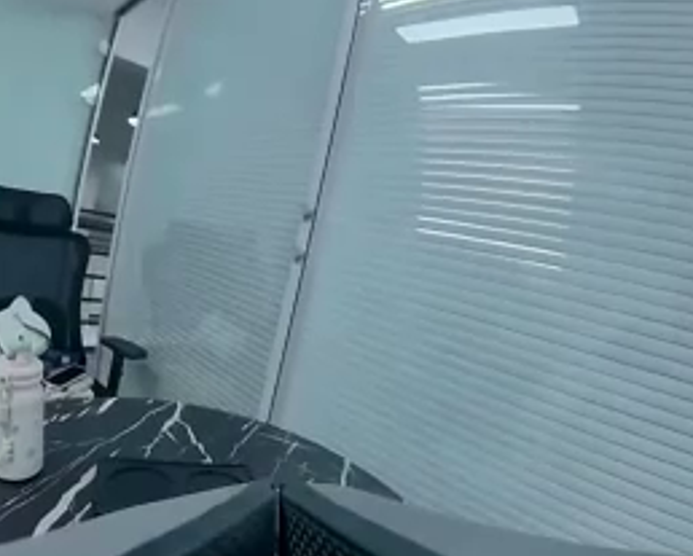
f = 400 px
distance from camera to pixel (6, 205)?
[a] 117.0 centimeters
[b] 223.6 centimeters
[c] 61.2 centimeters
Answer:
a
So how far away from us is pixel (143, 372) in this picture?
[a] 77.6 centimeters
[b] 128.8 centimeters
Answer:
b
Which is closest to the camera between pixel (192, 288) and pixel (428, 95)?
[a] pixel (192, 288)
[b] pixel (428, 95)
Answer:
b
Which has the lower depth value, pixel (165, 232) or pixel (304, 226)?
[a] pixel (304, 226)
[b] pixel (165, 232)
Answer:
a
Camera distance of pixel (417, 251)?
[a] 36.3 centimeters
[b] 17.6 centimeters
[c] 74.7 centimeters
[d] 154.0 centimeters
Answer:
c
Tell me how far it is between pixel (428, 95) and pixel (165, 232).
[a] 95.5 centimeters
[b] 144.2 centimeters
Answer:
a
